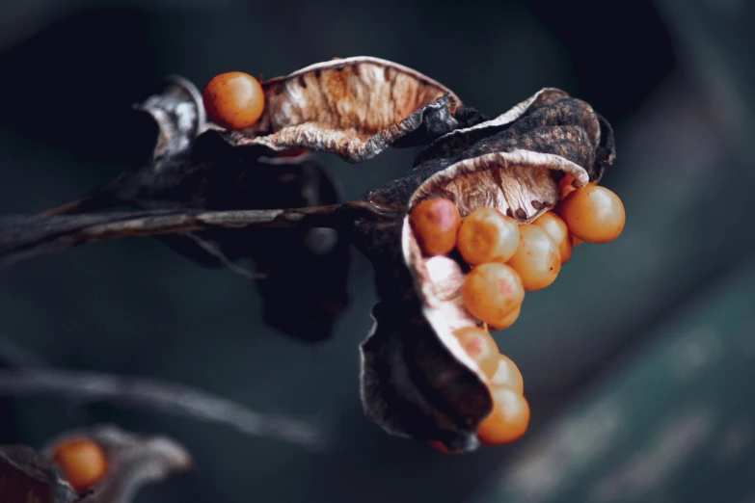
Report the depth value at the brown papery pod near (x=430, y=286).
Answer: 10.5 cm.
What's the as-the-crow-flies distance from the orange berry near (x=487, y=237) to the surface at (x=277, y=114)?
Answer: 4.0 cm.
between the orange berry near (x=487, y=237) and the surface at (x=277, y=114) which is further from camera
Answer: The surface at (x=277, y=114).
How long would a straight line from the brown papery pod near (x=430, y=286) to the cluster of orange berries near (x=511, y=276) be?
Answer: 1.0 cm.
Guess how far the surface at (x=11, y=19) is from the lens.
Answer: 15.6 cm.
If I'm looking through this camera, how far away is the cluster of orange berries near (x=511, y=276)?
Answer: 10.5 cm.
